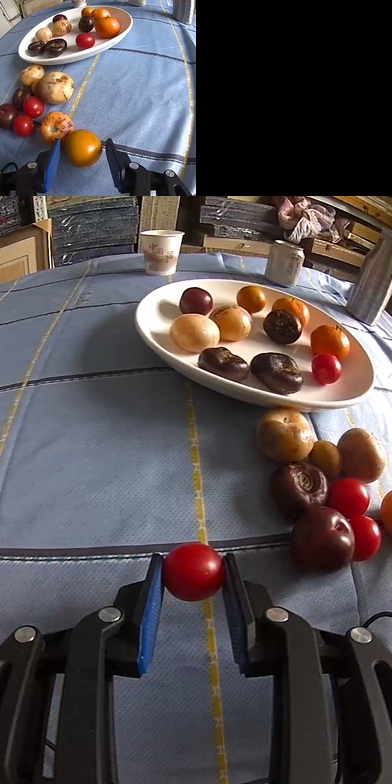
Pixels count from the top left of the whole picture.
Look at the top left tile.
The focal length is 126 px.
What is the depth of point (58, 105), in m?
0.174
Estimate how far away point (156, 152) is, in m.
0.114
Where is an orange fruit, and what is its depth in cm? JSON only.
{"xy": [83, 148], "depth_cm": 10.6}
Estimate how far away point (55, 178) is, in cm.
12.9
